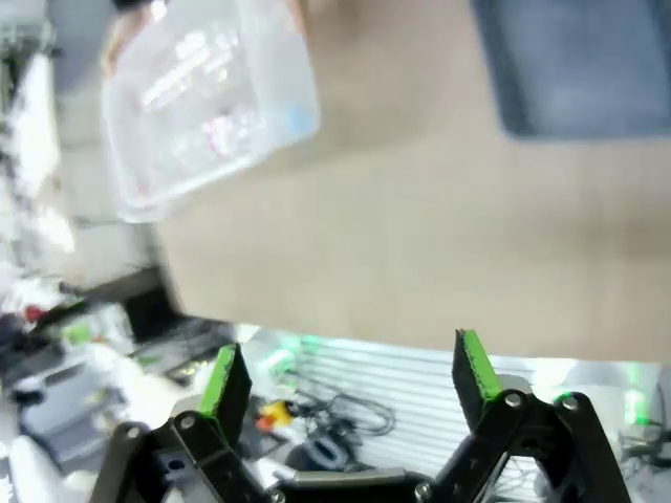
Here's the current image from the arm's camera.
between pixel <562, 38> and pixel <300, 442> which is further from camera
pixel <300, 442>
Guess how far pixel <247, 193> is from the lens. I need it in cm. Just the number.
70.3
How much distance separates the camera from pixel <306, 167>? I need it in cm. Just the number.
60.4
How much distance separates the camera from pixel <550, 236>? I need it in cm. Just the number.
41.6
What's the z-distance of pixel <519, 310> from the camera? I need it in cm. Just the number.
46.5
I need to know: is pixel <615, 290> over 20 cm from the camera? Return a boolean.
true
